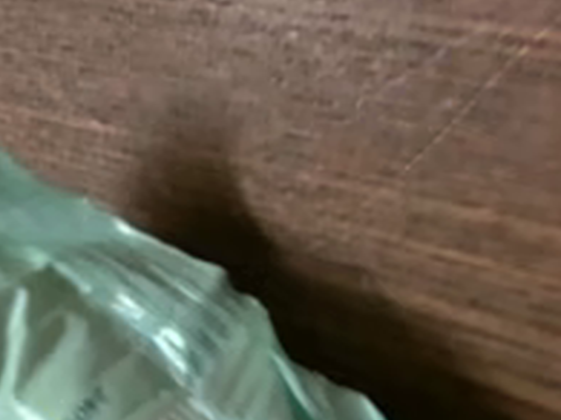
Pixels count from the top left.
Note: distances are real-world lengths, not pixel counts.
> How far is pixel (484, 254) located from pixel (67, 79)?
approximately 48mm
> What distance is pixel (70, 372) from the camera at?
approximately 73mm
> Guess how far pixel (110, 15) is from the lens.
approximately 98mm
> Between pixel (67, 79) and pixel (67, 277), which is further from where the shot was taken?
pixel (67, 79)
